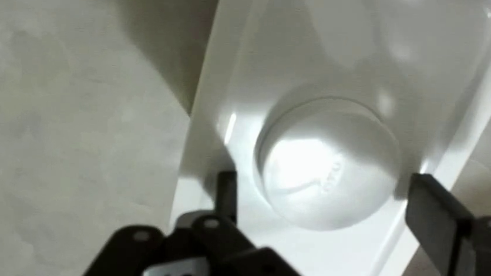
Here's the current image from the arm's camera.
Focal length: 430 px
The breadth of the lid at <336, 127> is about 52mm.
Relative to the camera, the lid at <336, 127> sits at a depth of 153mm.
